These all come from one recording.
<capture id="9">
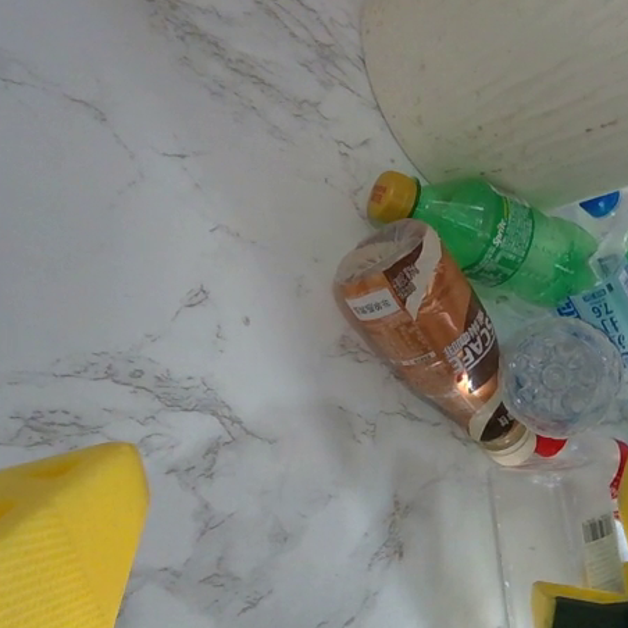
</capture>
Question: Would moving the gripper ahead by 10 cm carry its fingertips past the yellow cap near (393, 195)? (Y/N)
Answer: N

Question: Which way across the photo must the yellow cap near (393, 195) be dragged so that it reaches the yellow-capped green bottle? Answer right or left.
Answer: Right

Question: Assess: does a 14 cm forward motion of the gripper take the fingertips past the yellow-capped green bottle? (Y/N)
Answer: N

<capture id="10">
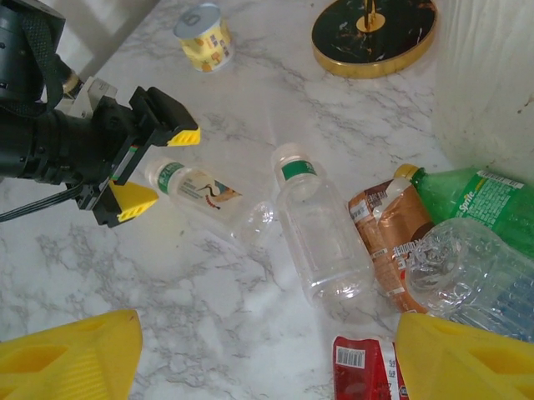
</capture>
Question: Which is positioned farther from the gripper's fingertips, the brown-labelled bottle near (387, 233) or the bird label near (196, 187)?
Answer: The bird label

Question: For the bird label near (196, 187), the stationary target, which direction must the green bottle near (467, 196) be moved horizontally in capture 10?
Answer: Left

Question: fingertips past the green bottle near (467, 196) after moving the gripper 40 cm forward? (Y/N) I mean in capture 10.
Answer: Y

